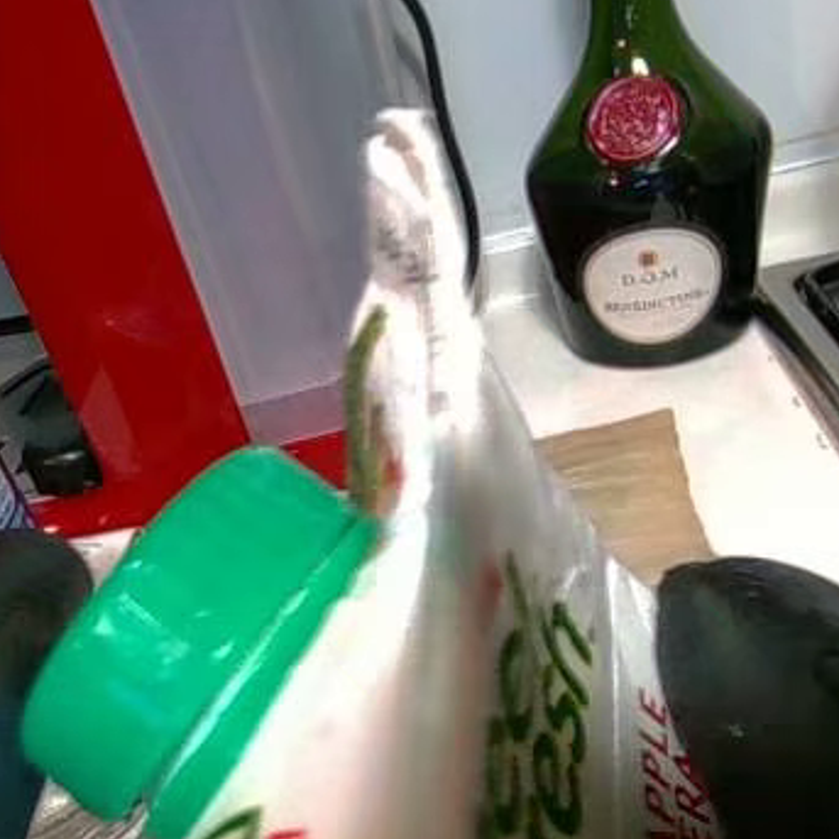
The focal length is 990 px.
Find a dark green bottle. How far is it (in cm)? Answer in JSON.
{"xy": [649, 179], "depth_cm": 36.5}
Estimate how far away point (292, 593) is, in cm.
6.9
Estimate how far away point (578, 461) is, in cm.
35.9
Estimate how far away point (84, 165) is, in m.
0.30
